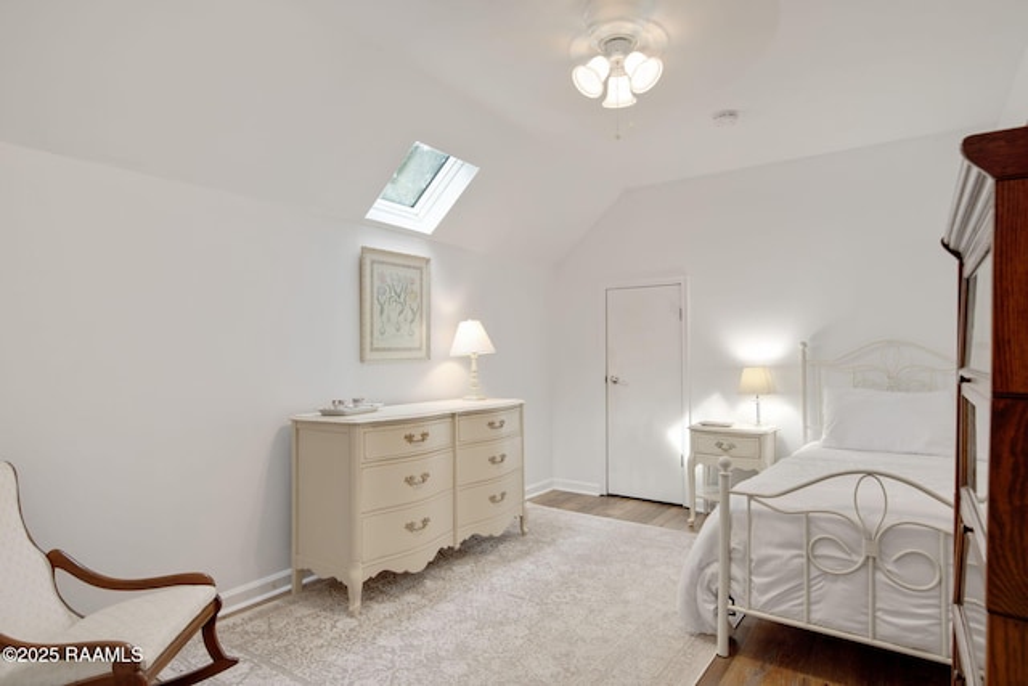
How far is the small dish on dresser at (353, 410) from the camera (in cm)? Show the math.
Endpoints: (319, 412), (379, 408)
Actual size ~ 32.0 cm
Apparent size = sqrt((379 - 319)**2 + (412 - 408)**2) = 60 px
Focal length ~ 590 px
Depth = focal length * actual size / apparent size = 590 * 32.0 / 60 = 314.7 cm
